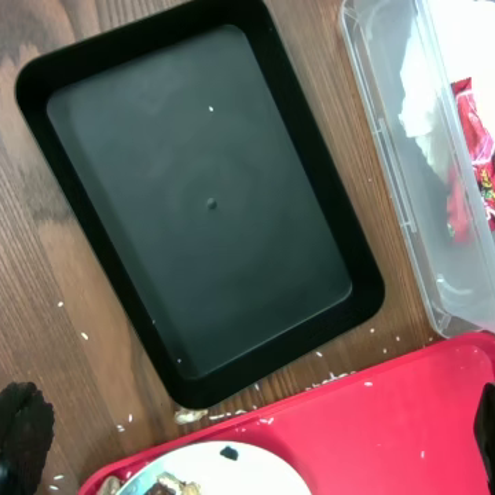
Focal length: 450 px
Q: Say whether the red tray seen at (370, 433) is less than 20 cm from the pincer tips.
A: No
